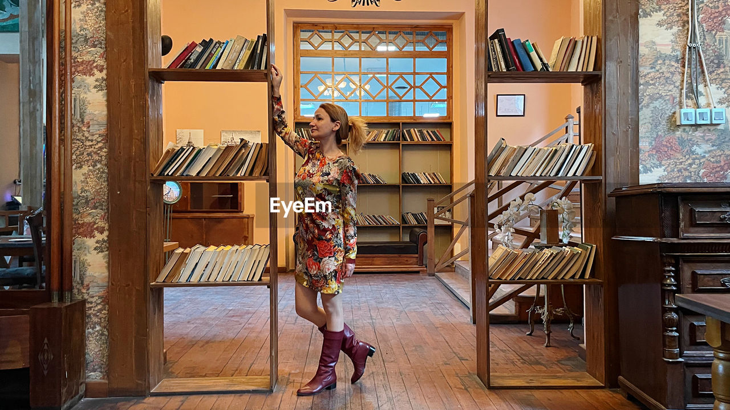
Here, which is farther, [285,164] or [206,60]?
[285,164]

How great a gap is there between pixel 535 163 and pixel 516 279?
0.65 m

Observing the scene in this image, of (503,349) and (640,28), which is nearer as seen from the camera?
(640,28)

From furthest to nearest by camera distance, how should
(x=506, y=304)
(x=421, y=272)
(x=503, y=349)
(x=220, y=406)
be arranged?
(x=421, y=272) > (x=506, y=304) > (x=503, y=349) > (x=220, y=406)

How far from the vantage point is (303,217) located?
271 centimetres

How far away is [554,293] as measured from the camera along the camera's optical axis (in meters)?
4.25

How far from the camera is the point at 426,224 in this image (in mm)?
7883

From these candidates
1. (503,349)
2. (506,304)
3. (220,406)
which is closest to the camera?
(220,406)

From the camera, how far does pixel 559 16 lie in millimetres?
7734

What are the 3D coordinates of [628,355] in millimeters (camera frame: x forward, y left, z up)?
(2592, -1325, -755)

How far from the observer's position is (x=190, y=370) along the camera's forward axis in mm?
3117

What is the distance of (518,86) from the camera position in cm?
769

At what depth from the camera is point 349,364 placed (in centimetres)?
321

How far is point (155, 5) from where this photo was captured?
9.24 feet

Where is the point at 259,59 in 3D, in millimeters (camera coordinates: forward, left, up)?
(2756, 565, 778)

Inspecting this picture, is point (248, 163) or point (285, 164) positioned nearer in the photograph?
point (248, 163)

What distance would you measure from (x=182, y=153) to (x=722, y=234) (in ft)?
8.61

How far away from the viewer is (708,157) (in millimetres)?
2865

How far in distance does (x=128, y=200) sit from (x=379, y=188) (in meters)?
5.65

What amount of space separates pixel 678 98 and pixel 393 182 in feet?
17.7

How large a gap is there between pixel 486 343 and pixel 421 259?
15.4 ft

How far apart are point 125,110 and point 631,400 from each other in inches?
117

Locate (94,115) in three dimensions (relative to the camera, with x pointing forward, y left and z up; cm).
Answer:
(269, 141, 46)
